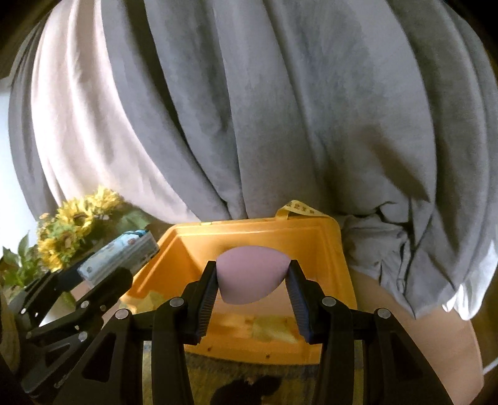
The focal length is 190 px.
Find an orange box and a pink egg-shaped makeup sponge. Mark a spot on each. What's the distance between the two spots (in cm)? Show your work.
Orange box: pixel (308, 239), depth ≈ 30.4 cm
Pink egg-shaped makeup sponge: pixel (248, 272), depth ≈ 10.0 cm
Gap across the image ≈ 9.5 cm
Depth gap = 30.4 − 10.0 = 20.4 cm
Total distance = √(gap across the image² + depth gap²) = √(9.5² + 20.4²) = 22.5 cm
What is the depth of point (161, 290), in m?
0.270
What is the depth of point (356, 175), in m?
0.277
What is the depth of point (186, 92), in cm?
24.3
